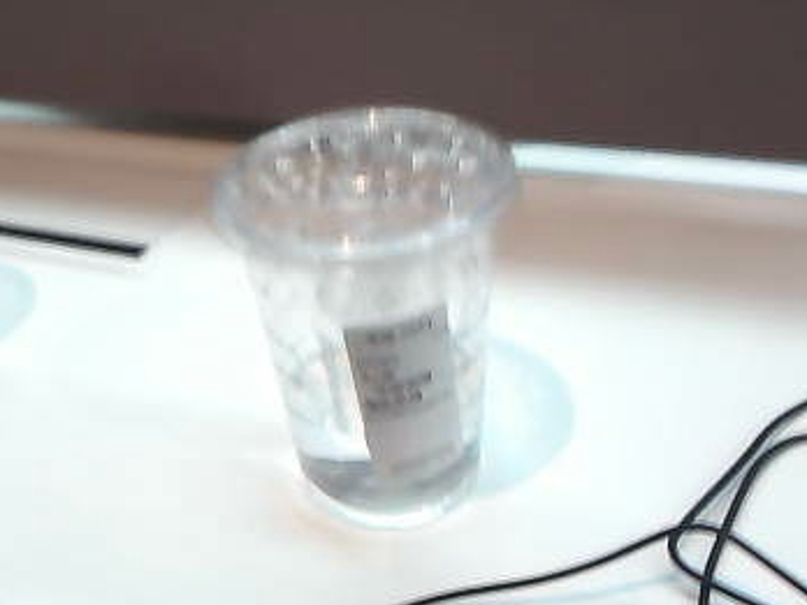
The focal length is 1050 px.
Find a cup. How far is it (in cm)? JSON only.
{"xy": [360, 214], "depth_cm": 31.7}
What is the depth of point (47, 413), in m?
0.445
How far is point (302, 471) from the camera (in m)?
0.392
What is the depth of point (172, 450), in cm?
41.3
